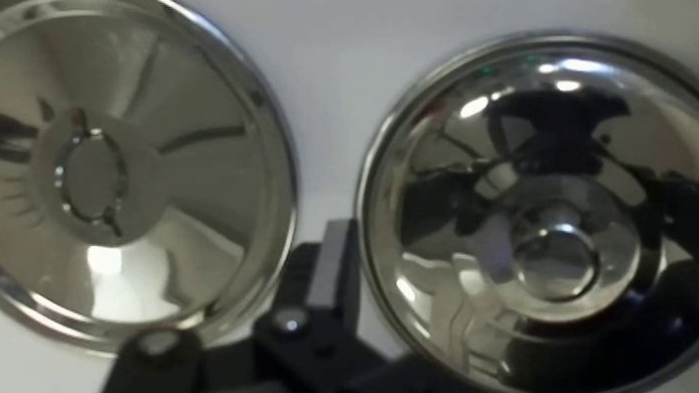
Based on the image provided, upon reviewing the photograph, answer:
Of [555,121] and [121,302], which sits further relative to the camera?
[121,302]

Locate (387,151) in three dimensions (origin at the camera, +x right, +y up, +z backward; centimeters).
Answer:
(0.9, 1.1, -17.6)

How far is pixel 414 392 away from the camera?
0.305ft

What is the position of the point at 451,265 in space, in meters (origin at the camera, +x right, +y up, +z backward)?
(0.026, -0.017, -0.182)

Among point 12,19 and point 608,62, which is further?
point 12,19

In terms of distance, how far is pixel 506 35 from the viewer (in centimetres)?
16.3

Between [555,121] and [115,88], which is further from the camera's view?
[115,88]

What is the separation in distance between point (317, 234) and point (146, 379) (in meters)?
0.089

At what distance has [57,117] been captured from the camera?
192 millimetres

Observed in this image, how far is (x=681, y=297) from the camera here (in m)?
0.171

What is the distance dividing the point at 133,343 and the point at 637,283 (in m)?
0.119

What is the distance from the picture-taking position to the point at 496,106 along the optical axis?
0.167 meters

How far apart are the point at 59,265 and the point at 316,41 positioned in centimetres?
9.5

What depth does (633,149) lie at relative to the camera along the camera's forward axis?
0.533 ft

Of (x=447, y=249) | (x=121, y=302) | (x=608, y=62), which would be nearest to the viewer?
(x=608, y=62)

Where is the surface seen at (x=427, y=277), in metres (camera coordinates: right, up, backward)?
(0.020, -0.020, -0.185)

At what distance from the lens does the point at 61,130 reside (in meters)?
0.193

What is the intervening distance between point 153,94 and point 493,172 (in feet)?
0.283

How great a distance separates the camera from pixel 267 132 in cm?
18.1

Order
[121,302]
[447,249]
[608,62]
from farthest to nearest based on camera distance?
[121,302] > [447,249] > [608,62]

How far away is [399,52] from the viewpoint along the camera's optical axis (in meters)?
0.169

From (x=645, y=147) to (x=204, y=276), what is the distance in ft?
0.385
